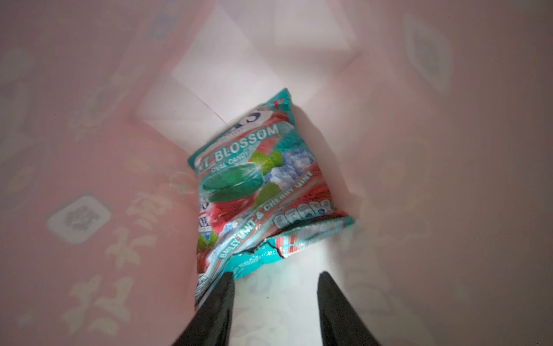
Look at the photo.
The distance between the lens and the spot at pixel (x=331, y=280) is 84 mm.
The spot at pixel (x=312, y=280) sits 152 mm from the camera.
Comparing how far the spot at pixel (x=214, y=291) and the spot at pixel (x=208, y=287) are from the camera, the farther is the spot at pixel (x=208, y=287).
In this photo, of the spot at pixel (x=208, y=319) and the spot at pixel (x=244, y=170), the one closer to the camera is the spot at pixel (x=208, y=319).
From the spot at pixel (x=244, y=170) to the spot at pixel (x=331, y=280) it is 99 mm.
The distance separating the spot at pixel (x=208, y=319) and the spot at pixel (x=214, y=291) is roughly 13 mm.
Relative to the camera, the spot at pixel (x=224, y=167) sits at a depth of 162 mm.
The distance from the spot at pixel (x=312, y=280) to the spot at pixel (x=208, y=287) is 80 mm.
